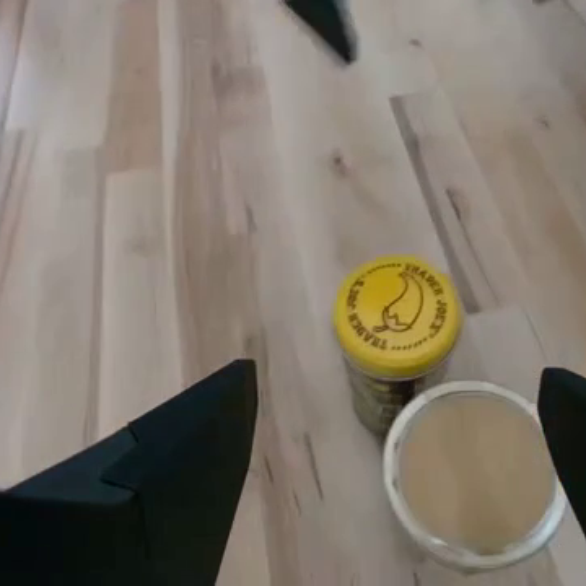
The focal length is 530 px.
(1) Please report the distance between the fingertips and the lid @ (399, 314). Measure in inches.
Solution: 3.4 inches
